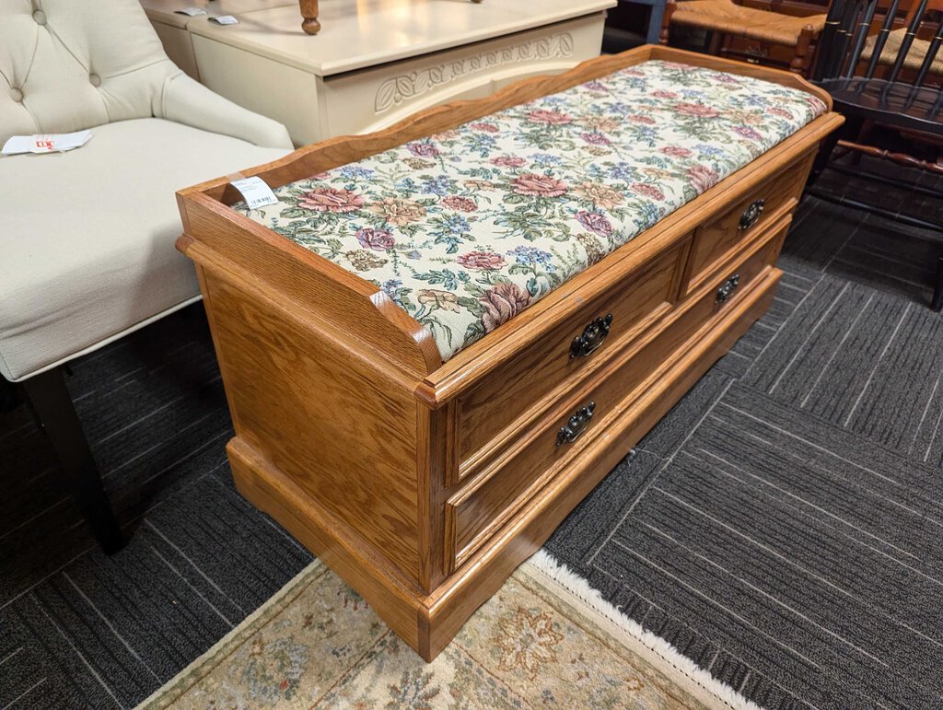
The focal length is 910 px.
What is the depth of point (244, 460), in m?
1.411
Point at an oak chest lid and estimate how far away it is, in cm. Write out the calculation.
Pixel: (530, 188)
Edges: (327, 259), (813, 98)
Apparent size = √((813 − 327)² + (259 − 98)²) = 512 px
Physical size ≈ 73.5 cm
Depth = focal length × physical size ÷ apparent size = 910 × 73.5 ÷ 512 = 130.6 cm
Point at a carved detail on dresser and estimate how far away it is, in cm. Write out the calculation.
Pixel: (468, 68)
Edges: (378, 96), (572, 38)
Apparent size = √((572 − 378)² + (96 − 38)²) = 202 px
Physical size ≈ 40.1 cm
Depth = focal length × physical size ÷ apparent size = 910 × 40.1 ÷ 202 = 180.6 cm
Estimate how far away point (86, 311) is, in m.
1.231
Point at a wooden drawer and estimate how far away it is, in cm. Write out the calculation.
Pixel: (595, 395)
Edges: (445, 542), (787, 226)
Apparent size = √((787 − 445)² + (542 − 226)²) = 466 px
Physical size ≈ 69.3 cm
Depth = focal length × physical size ÷ apparent size = 910 × 69.3 ÷ 466 = 135.3 cm
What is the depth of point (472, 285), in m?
1.083
